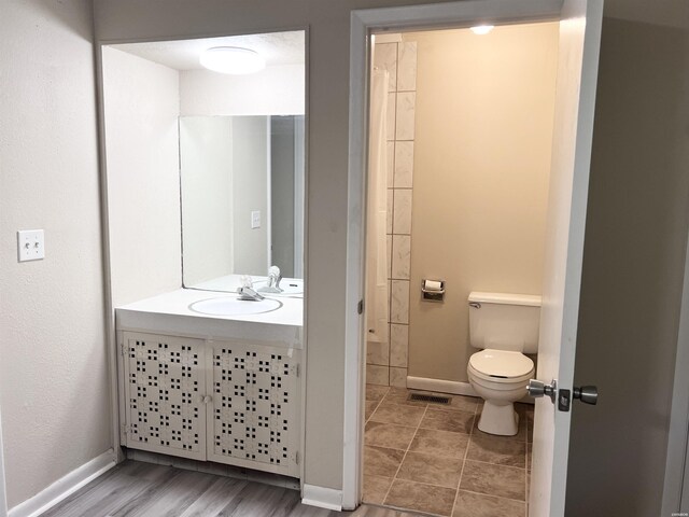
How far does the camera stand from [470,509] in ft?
7.55

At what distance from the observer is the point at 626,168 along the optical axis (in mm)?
1787

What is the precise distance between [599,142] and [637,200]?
0.76 ft

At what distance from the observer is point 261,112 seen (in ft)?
9.20

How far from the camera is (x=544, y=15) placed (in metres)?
1.86

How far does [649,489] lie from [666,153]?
109cm

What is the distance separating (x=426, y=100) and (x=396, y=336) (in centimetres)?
154

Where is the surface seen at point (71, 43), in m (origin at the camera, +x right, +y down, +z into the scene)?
(-1.13, -0.89, 2.25)

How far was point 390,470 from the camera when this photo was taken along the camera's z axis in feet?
8.60

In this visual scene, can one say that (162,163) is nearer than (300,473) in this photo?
No

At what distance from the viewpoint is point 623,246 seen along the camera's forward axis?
181 centimetres

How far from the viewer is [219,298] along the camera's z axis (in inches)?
110

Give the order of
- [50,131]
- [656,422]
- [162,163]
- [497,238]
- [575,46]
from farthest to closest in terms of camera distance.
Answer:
[497,238]
[162,163]
[50,131]
[656,422]
[575,46]

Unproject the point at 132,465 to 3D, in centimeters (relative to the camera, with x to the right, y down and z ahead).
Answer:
(-102, 100, 261)

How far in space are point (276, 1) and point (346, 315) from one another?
126 centimetres

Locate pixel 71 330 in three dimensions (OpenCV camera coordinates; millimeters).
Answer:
(-1175, 308, 2330)

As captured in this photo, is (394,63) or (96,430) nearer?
(96,430)

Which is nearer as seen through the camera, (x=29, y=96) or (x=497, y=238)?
(x=29, y=96)

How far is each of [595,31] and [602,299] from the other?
101 centimetres

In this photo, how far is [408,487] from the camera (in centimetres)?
246

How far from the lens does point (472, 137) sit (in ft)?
10.9

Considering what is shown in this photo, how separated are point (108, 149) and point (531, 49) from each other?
2373mm

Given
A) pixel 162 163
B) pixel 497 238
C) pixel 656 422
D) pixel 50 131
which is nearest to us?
pixel 656 422
